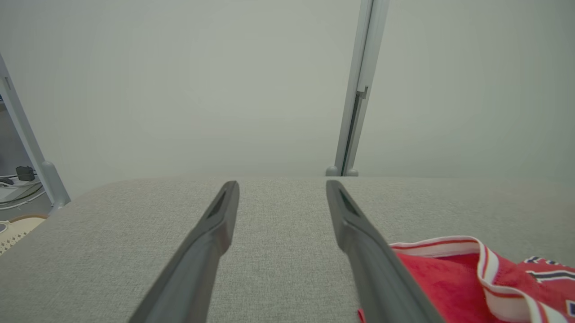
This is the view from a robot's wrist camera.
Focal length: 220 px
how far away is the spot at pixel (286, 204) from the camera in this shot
336 mm

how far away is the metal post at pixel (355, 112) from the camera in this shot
678 mm

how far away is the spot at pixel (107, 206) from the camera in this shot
329 mm

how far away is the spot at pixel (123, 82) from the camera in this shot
606 mm

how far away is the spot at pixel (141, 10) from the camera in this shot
529 mm

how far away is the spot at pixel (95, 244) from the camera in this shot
255 mm

